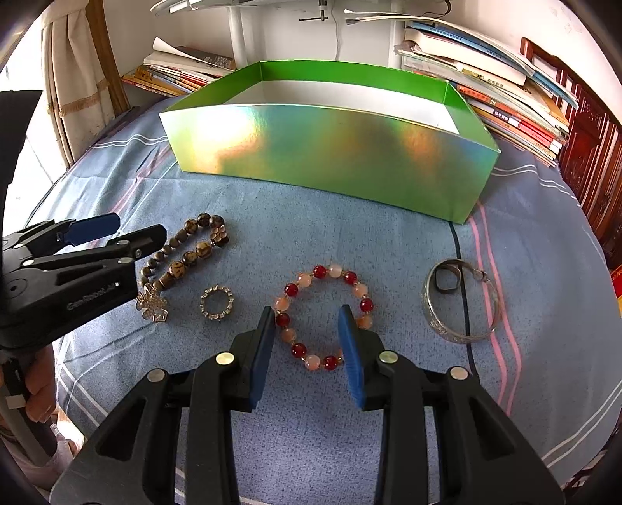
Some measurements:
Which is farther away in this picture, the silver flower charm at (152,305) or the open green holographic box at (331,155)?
The farther one is the open green holographic box.

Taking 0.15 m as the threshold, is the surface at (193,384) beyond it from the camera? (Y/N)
N.

